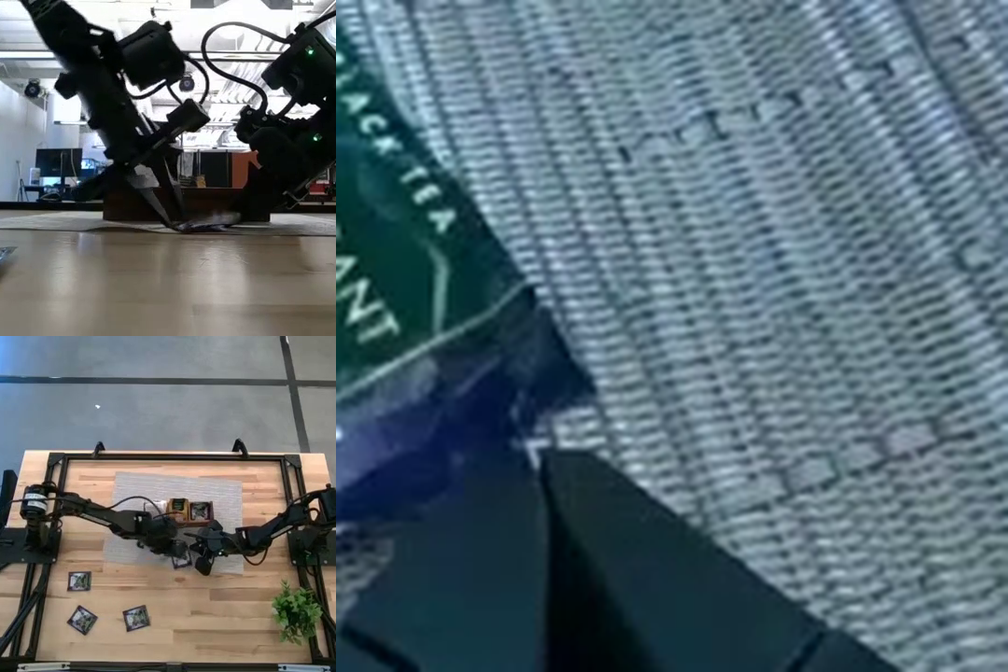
Of the point at (780, 638) and the point at (634, 311), the one in front from the camera's view is the point at (780, 638).
The depth of the point at (647, 409) is 11.2 centimeters.
Seen from the camera, the point at (497, 156) lies at a depth of 12.1 centimeters.
Looking through the camera, the point at (956, 563) is about 10.8 centimeters away.
